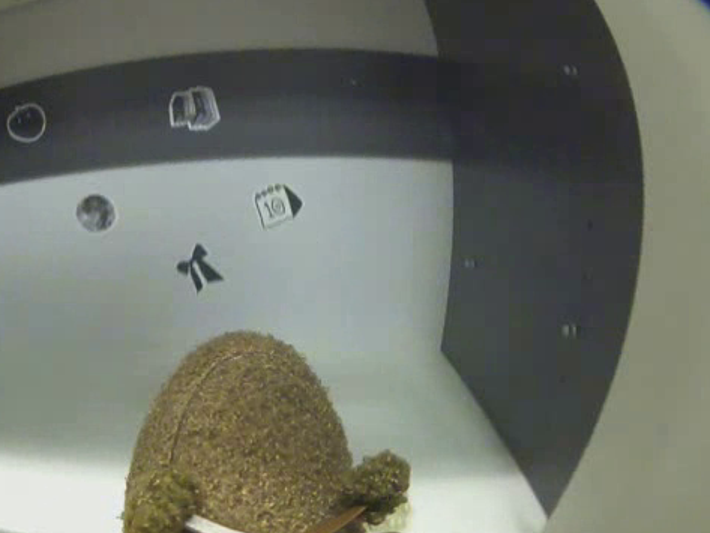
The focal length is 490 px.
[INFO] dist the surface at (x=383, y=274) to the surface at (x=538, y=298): 194 millimeters
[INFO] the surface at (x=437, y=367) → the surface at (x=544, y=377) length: 181 millimeters
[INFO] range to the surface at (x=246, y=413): 135 millimeters
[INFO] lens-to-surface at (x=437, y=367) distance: 447 millimeters
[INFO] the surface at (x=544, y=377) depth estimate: 275 millimeters
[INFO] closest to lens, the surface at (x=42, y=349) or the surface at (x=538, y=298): The surface at (x=538, y=298)
